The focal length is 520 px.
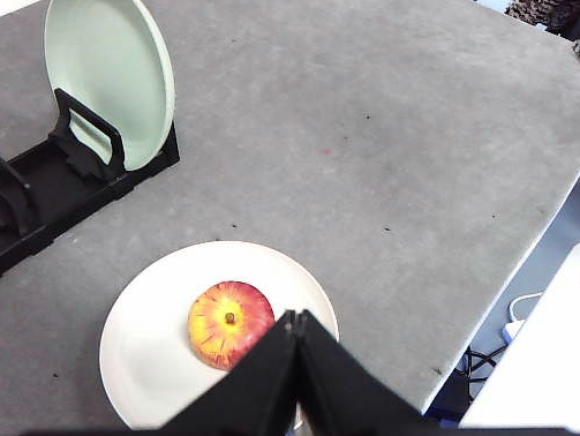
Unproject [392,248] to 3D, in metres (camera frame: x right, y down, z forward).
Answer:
(0.108, 0.032, 0.549)

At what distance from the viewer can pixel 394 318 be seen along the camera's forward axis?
19.61 inches

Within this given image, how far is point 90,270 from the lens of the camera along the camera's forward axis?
51.7 cm

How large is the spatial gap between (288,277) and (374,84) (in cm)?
34.4

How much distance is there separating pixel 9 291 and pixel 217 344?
209 mm

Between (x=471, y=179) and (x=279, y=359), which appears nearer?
(x=279, y=359)

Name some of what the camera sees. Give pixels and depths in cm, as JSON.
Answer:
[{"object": "apple", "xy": [227, 322], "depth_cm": 46.4}, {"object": "plate", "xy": [150, 348], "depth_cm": 45.9}]

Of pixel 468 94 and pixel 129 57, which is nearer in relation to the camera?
pixel 129 57

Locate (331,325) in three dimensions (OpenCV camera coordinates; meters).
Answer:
(0.038, 0.098, 0.474)

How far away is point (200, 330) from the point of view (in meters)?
0.462

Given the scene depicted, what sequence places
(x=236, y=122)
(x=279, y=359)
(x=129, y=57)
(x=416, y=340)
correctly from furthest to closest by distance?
(x=236, y=122), (x=129, y=57), (x=416, y=340), (x=279, y=359)

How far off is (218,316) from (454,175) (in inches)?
13.02

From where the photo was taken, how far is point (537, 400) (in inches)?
17.72

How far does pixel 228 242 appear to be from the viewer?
1.713 feet

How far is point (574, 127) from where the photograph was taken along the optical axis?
2.252 feet

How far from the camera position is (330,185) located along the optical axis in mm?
603

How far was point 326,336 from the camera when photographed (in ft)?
0.368

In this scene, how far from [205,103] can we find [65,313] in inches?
12.72
